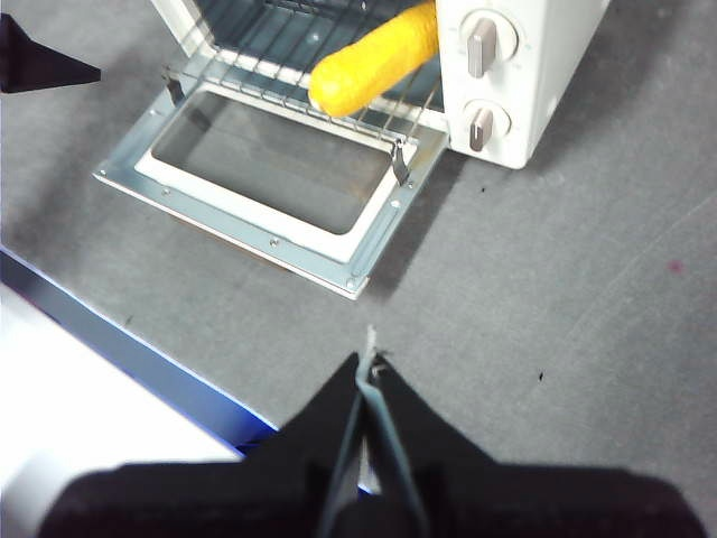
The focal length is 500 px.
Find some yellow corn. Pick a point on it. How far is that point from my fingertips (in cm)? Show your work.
Where the fingertips would meet: at (367, 364), depth: about 13.4 cm
Yellow corn: at (356, 73), depth: about 35.2 cm
Ahead = object depth - fingertip depth = 35.2 - 13.4 = 21.8 cm
Right of the fingertips: about -0.7 cm
Down from the fingertips: about -16.1 cm
Total distance = sqrt(ahead^2 + right^2 + down^2) = sqrt(21.8^2 + (-0.7)^2 + (-16.1)^2) = 27.1 cm
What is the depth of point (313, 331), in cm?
42.1
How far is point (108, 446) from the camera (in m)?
0.416
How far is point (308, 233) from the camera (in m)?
0.412
